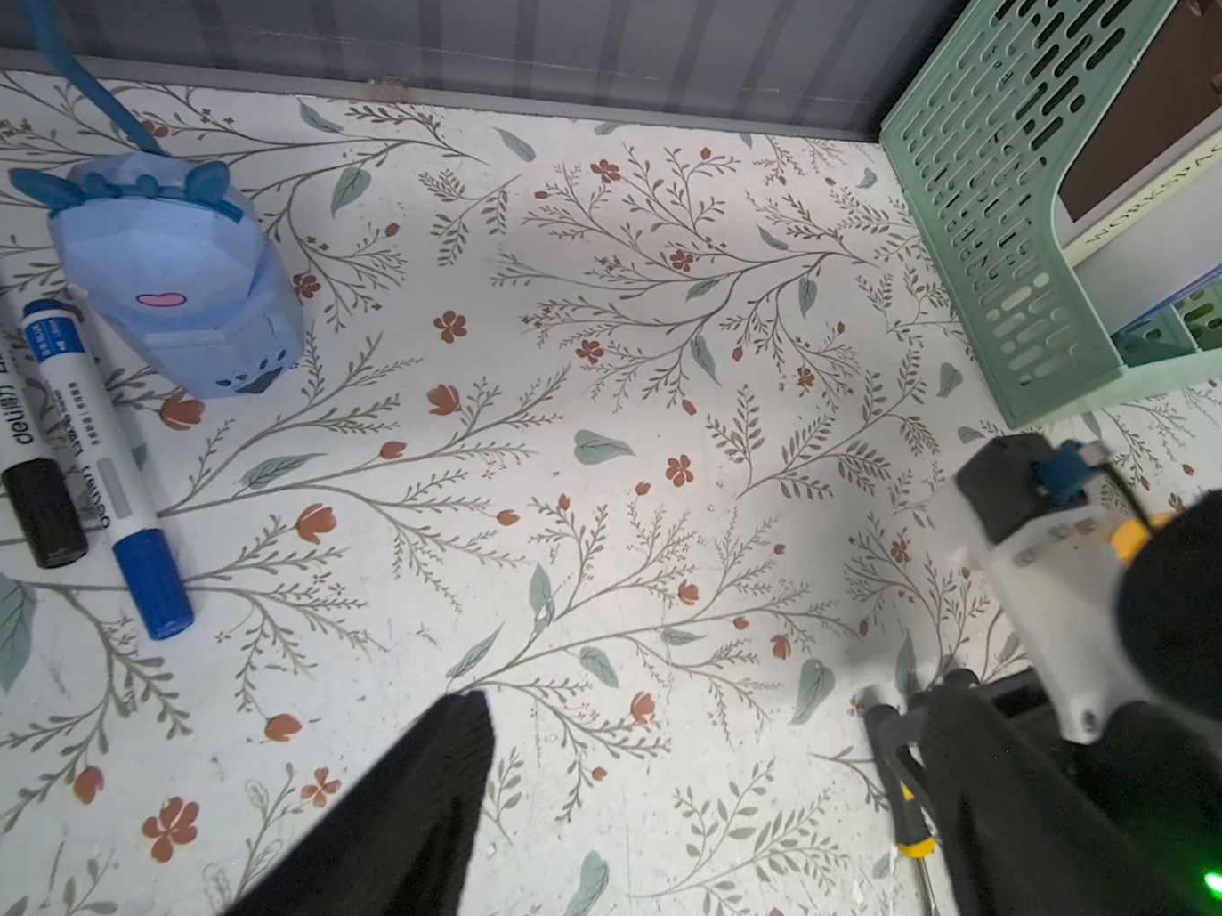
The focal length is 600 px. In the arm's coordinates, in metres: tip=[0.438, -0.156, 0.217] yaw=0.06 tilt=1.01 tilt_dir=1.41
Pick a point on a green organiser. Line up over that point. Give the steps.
Green organiser: pixel (994, 120)
Spot straight below the gripper: (552, 727)
Error right in the image ≈ 0.240 m
Error up in the image ≈ 0.330 m
Image right, in the arm's axes = (cos(yaw), sin(yaw)) = (cos(0.06), sin(0.06)) = (0.998, 0.060)
Image up, in the arm's axes = (-sin(yaw), cos(yaw)) = (-0.060, 0.998)
Move = error right * image right + error up * image up = 0.240 * (0.998, 0.060) + 0.330 * (-0.060, 0.998) = (0.220, 0.344) m
New position = tip + move = (0.438, -0.156) + (0.220, 0.344) = (0.658, 0.188) m
Distance to move = sqrt(0.220^2 + 0.344^2) = 0.408 m
Lined up to begin with (within 0.02 m)? 0.408 >= 0.02, so no
